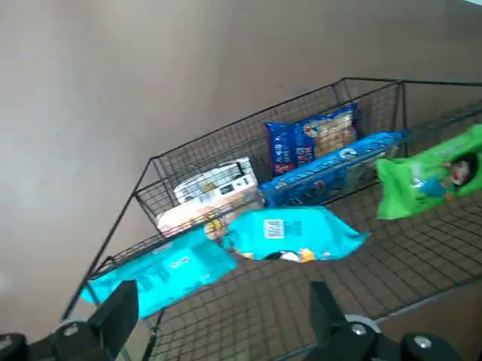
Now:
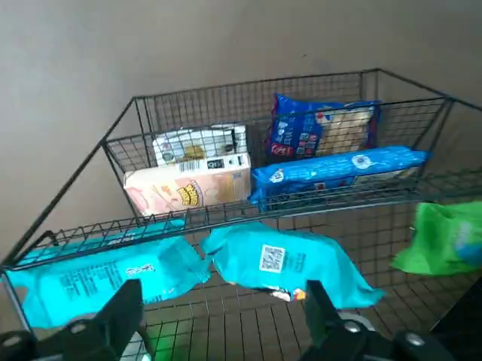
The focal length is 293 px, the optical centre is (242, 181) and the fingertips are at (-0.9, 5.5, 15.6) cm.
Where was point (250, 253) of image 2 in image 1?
[255, 228]
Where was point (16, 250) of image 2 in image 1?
[92, 267]
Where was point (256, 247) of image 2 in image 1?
[259, 222]
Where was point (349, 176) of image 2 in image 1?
[341, 168]
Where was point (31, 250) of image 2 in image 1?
[101, 268]
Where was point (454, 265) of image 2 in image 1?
[422, 200]
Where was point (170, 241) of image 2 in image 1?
[198, 239]
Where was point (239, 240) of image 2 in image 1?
[244, 220]
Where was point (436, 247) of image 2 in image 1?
[404, 191]
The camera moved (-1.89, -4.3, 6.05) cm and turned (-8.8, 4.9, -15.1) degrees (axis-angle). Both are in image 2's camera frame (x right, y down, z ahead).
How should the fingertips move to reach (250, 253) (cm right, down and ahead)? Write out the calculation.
Match in image 1: (255, 228)
Lens distortion: small
With the camera's turn undone = (255, 228) rotated by (8.8, -4.9, 15.1) degrees = (223, 182)
Disparity in y = 182 - 253 = -71 px
Pixels from centre = 182 - 181 = 1 px
Depth = (focal length · move down - pixels from centre · move ahead) / disparity = (293 · (-4.3) - 1 · 6.05) / (-71) = (-1259.9 - 6.05) / (-71) = -1265.95 / (-71) = 17.8 cm
Right of the camera = (x - centre x) · depth / focal length = (250 - 242) · 17.8 / 293 = 0.5 cm
Down from the camera = (y - centre y) · depth / focal length = (253 - 181) · 17.8 / 293 = 4.4 cm
From the fingertips = (right, down, depth) - fingertips = (0.5, 4.4, 17.8) - (-0.9, 5.5, 15.6) = (1.4, -1.1, 2.2) cm
Would the fingertips close on that exact spot? no
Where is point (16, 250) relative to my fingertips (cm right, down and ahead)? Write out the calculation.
Match in image 1: (92, 267)
Lens distortion: small
With the camera's turn undone = (92, 267) rotated by (8.8, -4.9, 15.1) degrees = (51, 178)
Disparity in y = 178 - 250 = -72 px
Pixels from centre = 178 - 181 = -3 px
Depth = (focal length · move down - pixels from centre · move ahead) / disparity = (293 · (-4.3) - (-3) · 6.05) / (-72) = (-1259.9 - (-18.15)) / (-72) = -1241.75 / (-72) = 17.2 cm
Right of the camera = (x - centre x) · depth / focal length = (16 - 242) · 17.2 / 293 = -13.3 cm
Down from the camera = (y - centre y) · depth / focal length = (250 - 181) · 17.2 / 293 = 4.1 cm
From the fingertips = (right, down, depth) - fingertips = (-13.3, 4.1, 17.2) - (-0.9, 5.5, 15.6) = (-12.4, -1.4, 1.6) cm
Would the fingertips close on that exact spot? no
